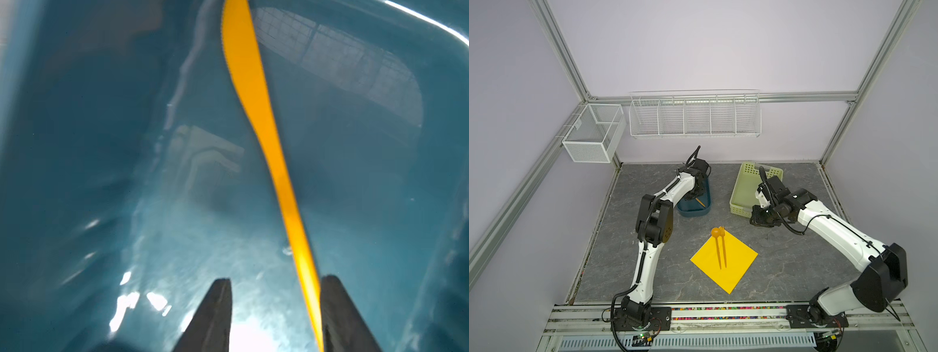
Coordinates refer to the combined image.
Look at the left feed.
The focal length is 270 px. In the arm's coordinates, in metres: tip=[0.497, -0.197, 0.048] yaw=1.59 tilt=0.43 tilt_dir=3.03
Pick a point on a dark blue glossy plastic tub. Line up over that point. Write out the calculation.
Dark blue glossy plastic tub: at (88, 111)
Spot straight below the gripper: (264, 257)
Offset right in the image ≈ -0.053 m
Offset up in the image ≈ 0.059 m
Image right, in the arm's axes = (cos(yaw), sin(yaw)) = (cos(1.59), sin(1.59)) = (-0.019, 1.000)
Image up, in the arm's axes = (-sin(yaw), cos(yaw)) = (-1.000, -0.019)
Move = offset right × image right + offset up × image up = -0.053 × (-0.019, 1.000) + 0.059 × (-1.000, -0.019) = (-0.058, -0.054) m
Goal = tip + move = (0.497, -0.197) + (-0.058, -0.054) = (0.439, -0.251) m
Length of the move = √((-0.058)² + (-0.054)²) = 0.079 m
Lined up already (within 0.02 m)? 0.079 ≥ 0.02, so no
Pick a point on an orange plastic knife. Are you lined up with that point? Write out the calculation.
Orange plastic knife: at (258, 98)
Spot straight below the gripper: (264, 257)
Offset right in the image ≈ -0.004 m
Offset up in the image ≈ 0.066 m
Image right, in the arm's axes = (cos(yaw), sin(yaw)) = (cos(1.59), sin(1.59)) = (-0.019, 1.000)
Image up, in the arm's axes = (-sin(yaw), cos(yaw)) = (-1.000, -0.019)
Move = offset right × image right + offset up × image up = -0.004 × (-0.019, 1.000) + 0.066 × (-1.000, -0.019) = (-0.066, -0.005) m
Goal = tip + move = (0.497, -0.197) + (-0.066, -0.005) = (0.431, -0.202) m
Length of the move = √((-0.066)² + (-0.005)²) = 0.066 m
Lined up (within 0.02 m)? 0.066 ≥ 0.02, so no
